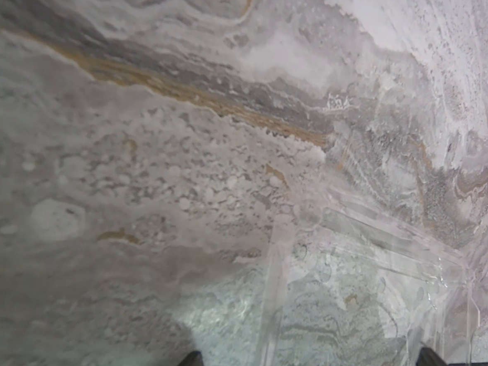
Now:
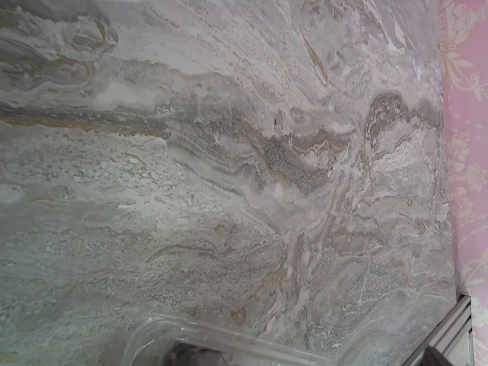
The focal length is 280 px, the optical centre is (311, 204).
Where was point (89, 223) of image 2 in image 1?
[184, 287]
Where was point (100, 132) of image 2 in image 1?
[241, 122]
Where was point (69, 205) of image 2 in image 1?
[161, 252]
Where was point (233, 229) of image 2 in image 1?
[365, 302]
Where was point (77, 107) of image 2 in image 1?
[216, 66]
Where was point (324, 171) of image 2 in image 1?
[472, 225]
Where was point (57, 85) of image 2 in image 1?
[193, 12]
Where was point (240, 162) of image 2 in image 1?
[398, 202]
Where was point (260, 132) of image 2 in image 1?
[431, 159]
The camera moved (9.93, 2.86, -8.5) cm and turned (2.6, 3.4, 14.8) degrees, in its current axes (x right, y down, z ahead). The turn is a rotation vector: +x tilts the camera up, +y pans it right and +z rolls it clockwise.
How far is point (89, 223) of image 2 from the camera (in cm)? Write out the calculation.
Match in image 1: (184, 287)
Lens distortion: small
Corrected for the turn = (184, 287) rotated by (-2.6, -3.4, -14.8) degrees = (190, 337)
Disparity in y = 337 - 223 = 114 px
Pixels from centre = 337 - 204 = 133 px
Depth = (focal length × move down - pixels from centre × move ahead) / disparity = (280 × 2.86 - 133 × (-8.5)) / 114 = (800.8 - (-1130.5)) / 114 = 1931.3 / 114 = 16.9 cm
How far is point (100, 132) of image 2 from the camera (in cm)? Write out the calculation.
Match in image 1: (241, 122)
Lens distortion: small, but non-square pixels can throw off triangulation
Depth ≈ 17.6 cm
